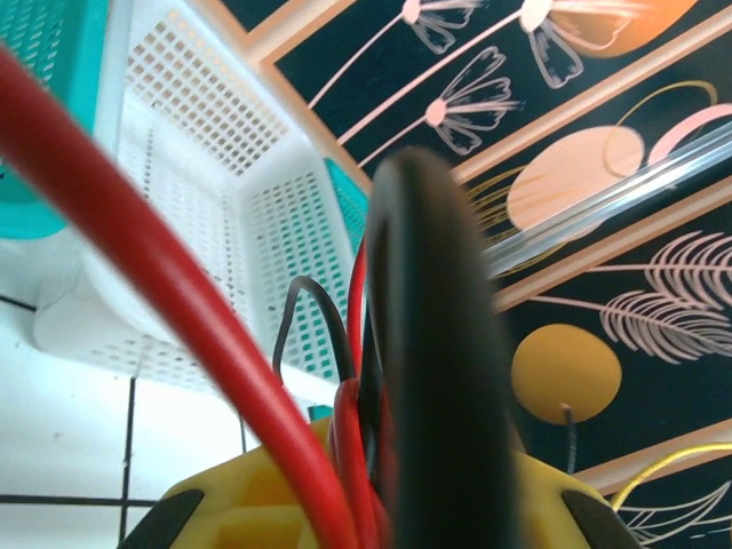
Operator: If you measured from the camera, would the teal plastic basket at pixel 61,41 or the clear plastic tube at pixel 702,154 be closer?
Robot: the teal plastic basket
